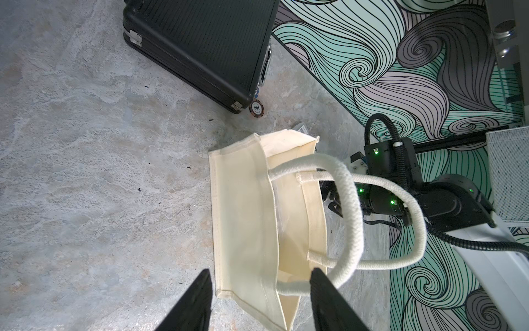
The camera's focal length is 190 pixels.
pre-approach TCP alignment for the black case located at (206,39) (inches): 3.6 left and 5.1 up
side offset from the gripper to the bag handle located at (344,266) (inches): 2.3 right
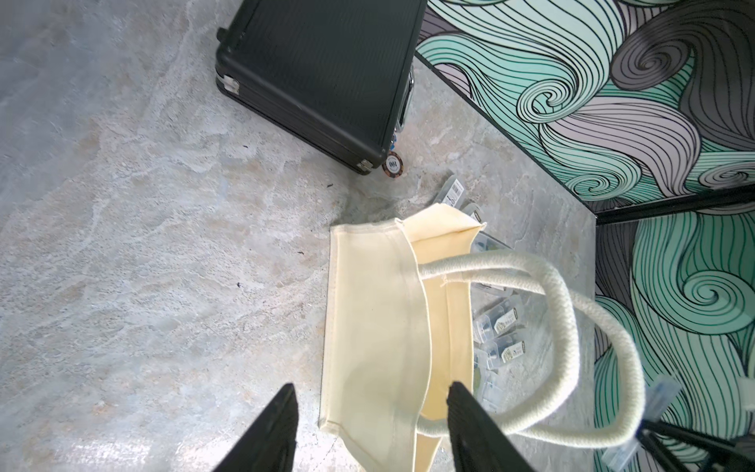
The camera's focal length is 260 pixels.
pre-approach TCP alignment for the black case located at (313,63) (inches): 2.8 left and 4.8 up
side offset from the gripper to the canvas bag located at (405,268) (inches): 1.2 right
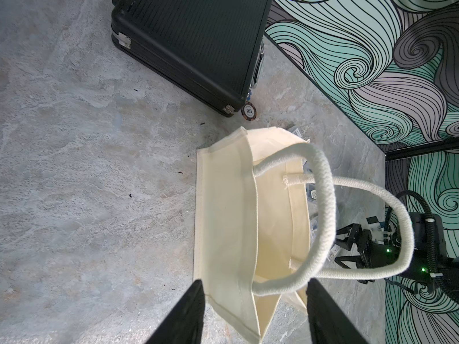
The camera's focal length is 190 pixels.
pre-approach TCP alignment for the black case located at (196,39) (inches): 3.7 left and 5.2 up
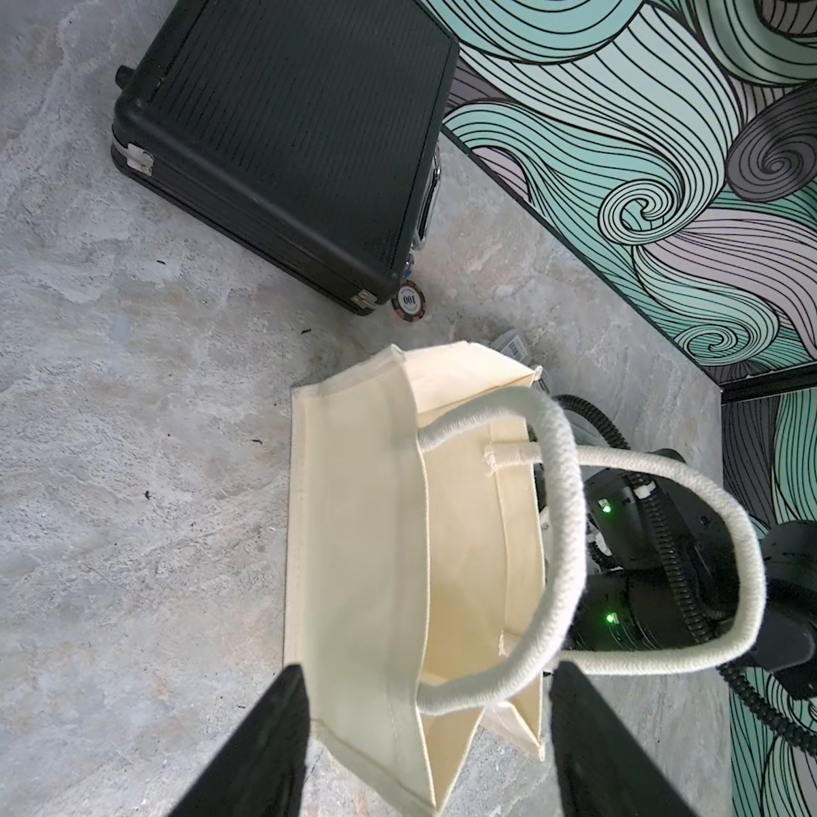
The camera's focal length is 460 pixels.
pre-approach TCP alignment for the black case located at (281,103) (inches): 4.4 left and 5.1 up
